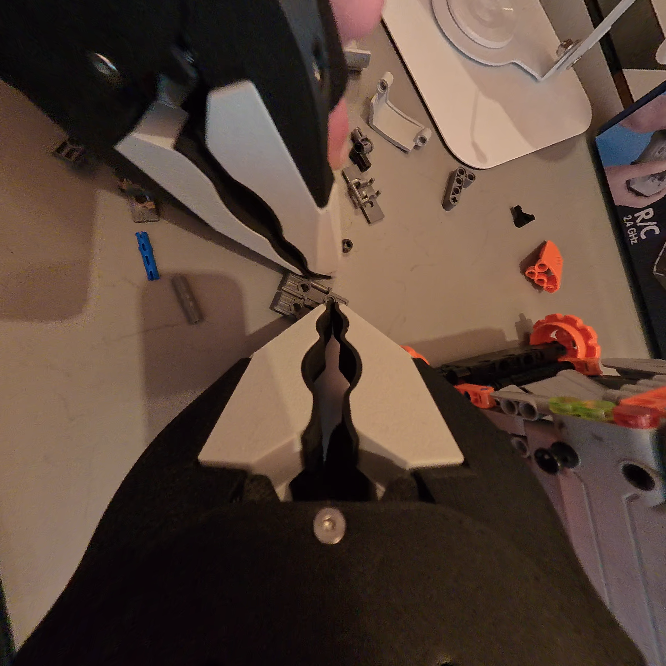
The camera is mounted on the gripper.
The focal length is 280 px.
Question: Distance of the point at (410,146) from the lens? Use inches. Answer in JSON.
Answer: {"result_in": 7.5}

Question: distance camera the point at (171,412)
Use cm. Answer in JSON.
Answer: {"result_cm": 13.5}

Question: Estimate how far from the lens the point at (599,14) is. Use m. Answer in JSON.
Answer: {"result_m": 0.277}

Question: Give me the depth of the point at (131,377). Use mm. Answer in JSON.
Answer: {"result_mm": 132}

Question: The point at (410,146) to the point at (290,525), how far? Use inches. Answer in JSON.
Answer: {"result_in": 8.7}

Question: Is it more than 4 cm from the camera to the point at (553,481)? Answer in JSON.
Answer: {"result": true}

